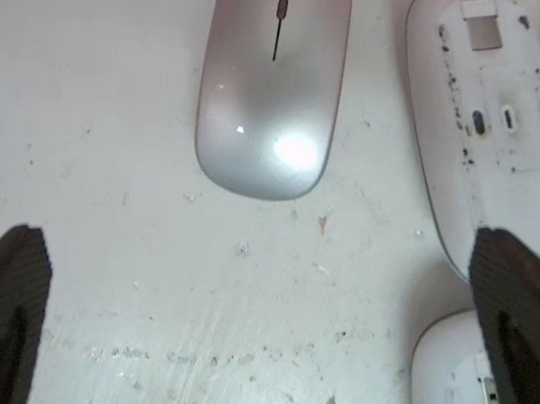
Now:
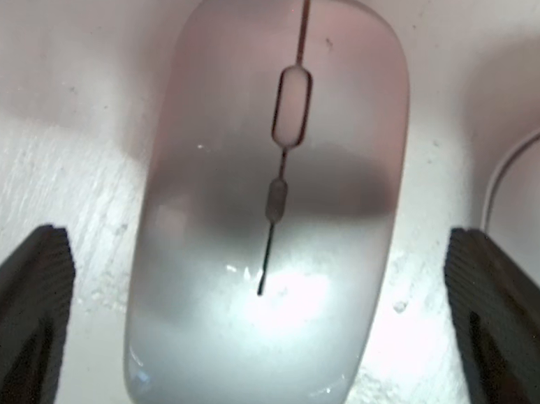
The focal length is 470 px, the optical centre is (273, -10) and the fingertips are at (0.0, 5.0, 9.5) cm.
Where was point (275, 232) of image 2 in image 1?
[281, 24]
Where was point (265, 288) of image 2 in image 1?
[276, 56]
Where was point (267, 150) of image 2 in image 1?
out of view
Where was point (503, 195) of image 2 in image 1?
[410, 22]
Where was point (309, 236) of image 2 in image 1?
[301, 29]
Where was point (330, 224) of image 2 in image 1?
[312, 23]
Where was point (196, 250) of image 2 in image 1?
[240, 36]
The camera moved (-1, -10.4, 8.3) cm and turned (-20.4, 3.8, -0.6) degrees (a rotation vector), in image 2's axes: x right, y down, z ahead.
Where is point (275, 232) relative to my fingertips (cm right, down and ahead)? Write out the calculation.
Match in image 1: (281, 24)
Lens distortion: small
With the camera's turn undone = (281, 24) rotated by (20.4, -3.8, 0.6) degrees = (250, -147)
Parallax in y = -147 - 232 = -379 px
Pixels from centre = -147 - (-10) = -137 px
Depth = (focal length * move down - pixels from centre * move ahead) / parallax = (470 * (-10.4) - (-137) * 8.3) / (-379) = (-4888 - (-1137.1)) / (-379) = -3750.9 / (-379) = 9.9 cm
Right of the camera: about 0.0 cm
Down from the camera: about 4.8 cm
Offset = (right, down, depth) - fingertips = (0.0, 4.8, 9.9) - (0.0, 5.0, 9.5) = (0.0, -0.2, 0.4) cm
Would the fingertips close on that exact spot? yes
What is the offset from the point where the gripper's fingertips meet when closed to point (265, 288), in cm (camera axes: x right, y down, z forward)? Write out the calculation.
Match in image 1: (276, 56)
Lens distortion: small
With the camera's turn undone = (276, 56) rotated by (20.4, -3.8, 0.6) degrees = (244, -114)
Parallax in y = -114 - 288 = -402 px
Pixels from centre = -114 - (-10) = -104 px
Depth = (focal length * move down - pixels from centre * move ahead) / parallax = (470 * (-10.4) - (-104) * 8.3) / (-402) = (-4888 - (-863.2)) / (-402) = -4024.8 / (-402) = 10.0 cm
Right of the camera: about -0.2 cm
Down from the camera: about 6.0 cm
Offset = (right, down, depth) - fingertips = (-0.2, 6.0, 10.0) - (0.0, 5.0, 9.5) = (-0.2, 1.0, 0.5) cm
Would the fingertips close on that exact spot? maybe
